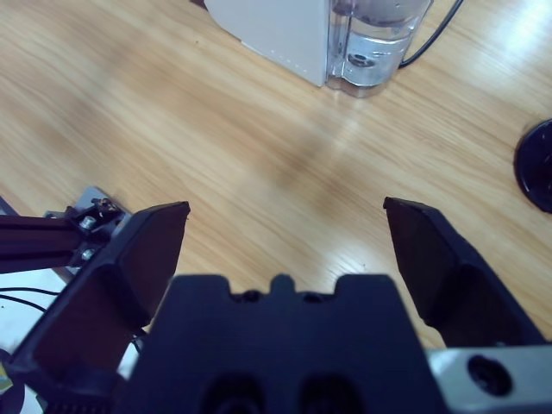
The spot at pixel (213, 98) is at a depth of 33.7 cm.
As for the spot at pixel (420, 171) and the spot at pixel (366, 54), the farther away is the spot at pixel (420, 171).
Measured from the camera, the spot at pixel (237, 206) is 32.3 cm away.
